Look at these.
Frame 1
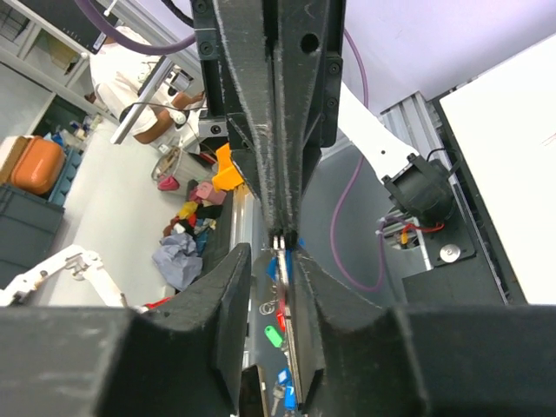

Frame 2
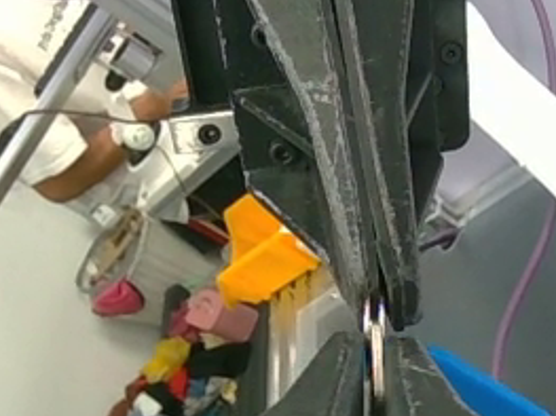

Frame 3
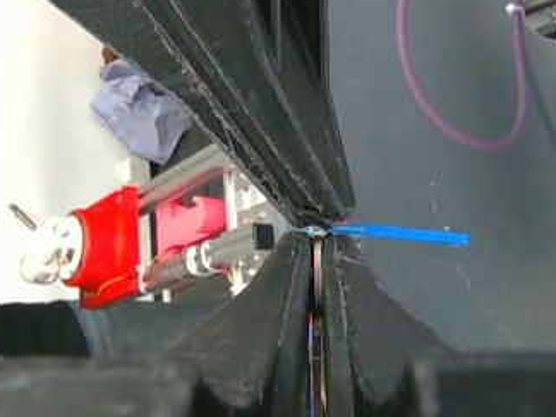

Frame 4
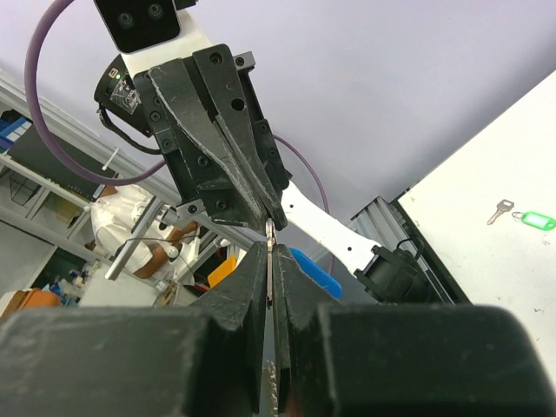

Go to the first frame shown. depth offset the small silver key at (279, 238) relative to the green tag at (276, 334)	-0.576 m.
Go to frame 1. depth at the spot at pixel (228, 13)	0.137 m.
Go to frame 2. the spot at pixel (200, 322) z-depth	2.633 m.
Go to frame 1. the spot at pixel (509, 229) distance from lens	0.506 m.
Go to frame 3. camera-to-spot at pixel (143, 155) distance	2.488 m.
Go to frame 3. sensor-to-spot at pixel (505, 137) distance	0.556 m.
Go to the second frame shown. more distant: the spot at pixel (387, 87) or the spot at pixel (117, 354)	The spot at pixel (117, 354).
